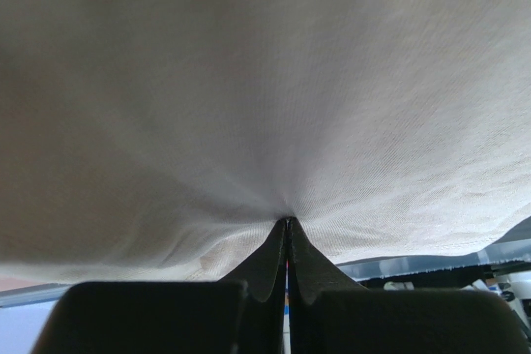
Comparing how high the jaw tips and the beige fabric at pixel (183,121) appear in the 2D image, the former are lower.
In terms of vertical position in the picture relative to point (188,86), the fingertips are further down.
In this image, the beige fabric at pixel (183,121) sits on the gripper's left.
